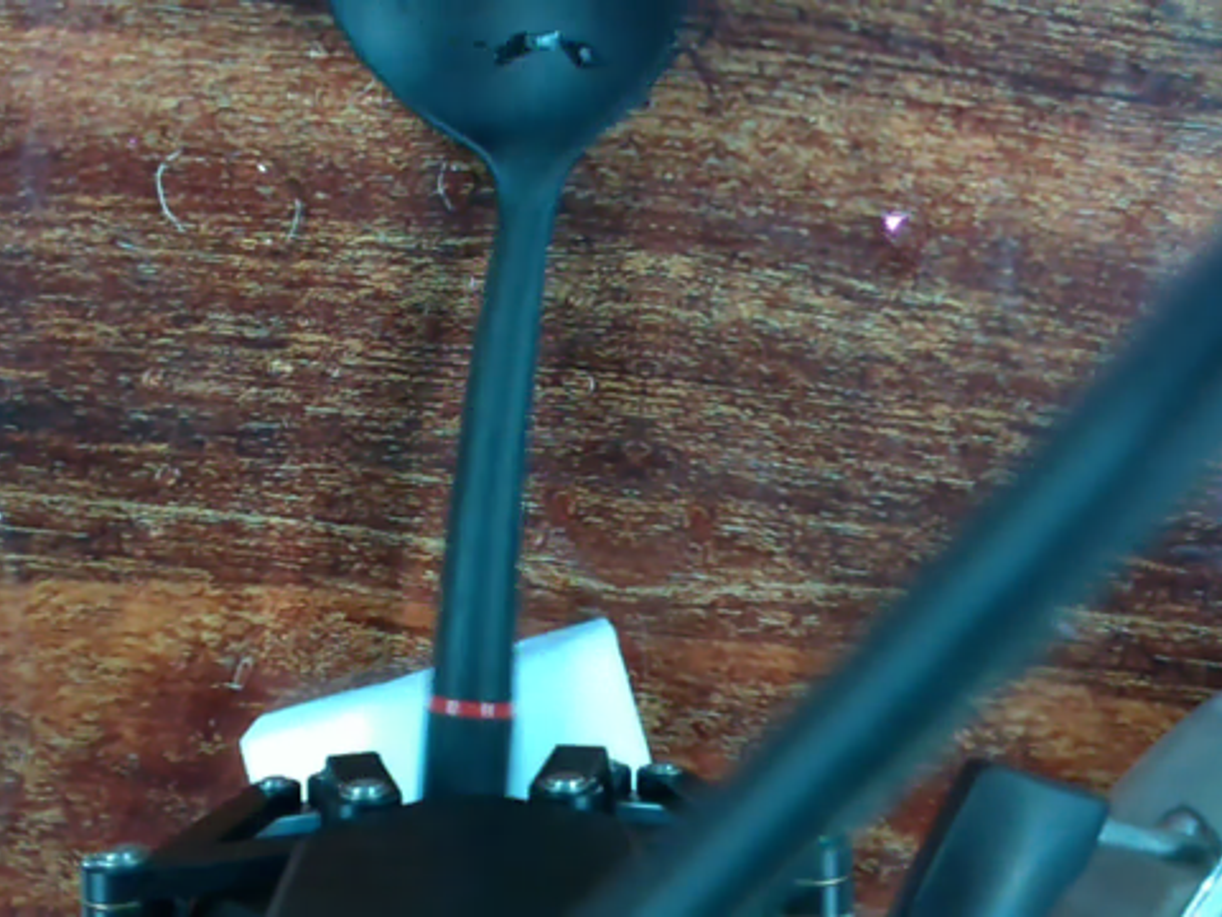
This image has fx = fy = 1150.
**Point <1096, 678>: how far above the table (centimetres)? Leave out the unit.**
0.0

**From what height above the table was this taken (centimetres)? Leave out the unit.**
32.2

